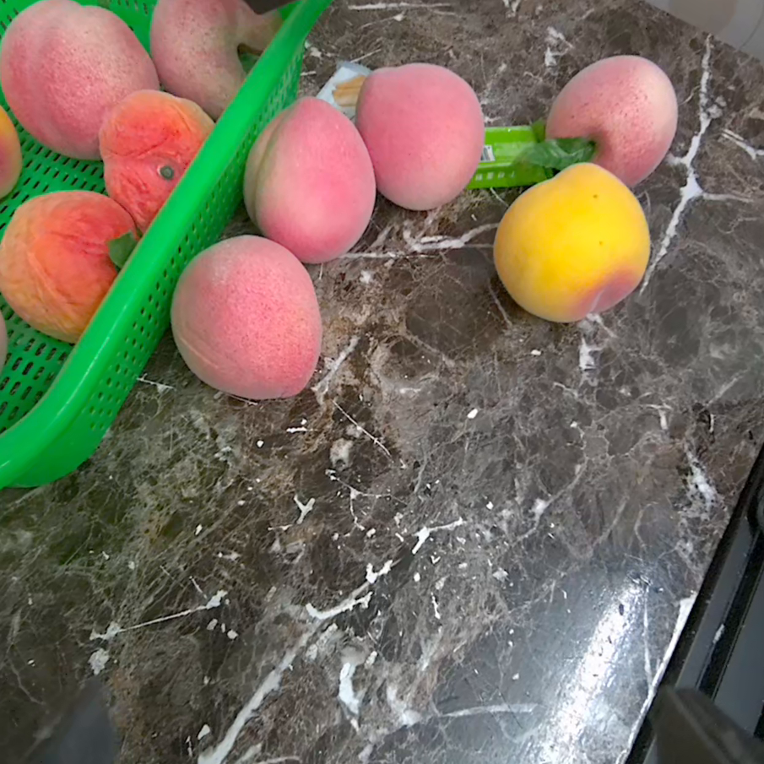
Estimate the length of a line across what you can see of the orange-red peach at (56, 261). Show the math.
Real size ≈ 6.7 cm
Edges: (26, 322), (91, 193)
Apparent size = √((91 - 26)² + (322 - 193)²) = 144 px
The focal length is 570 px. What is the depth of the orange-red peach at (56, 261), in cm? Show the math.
Depth = focal length · real size / apparent size = 570 · 6.7 / 144 = 26.5 cm
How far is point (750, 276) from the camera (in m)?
0.379
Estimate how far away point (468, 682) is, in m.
0.270
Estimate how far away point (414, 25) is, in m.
0.456
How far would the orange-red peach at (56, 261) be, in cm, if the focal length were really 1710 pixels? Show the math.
Depth = focal length · real size / apparent size = 1710 · 6.7 / 144 = 79.6 cm
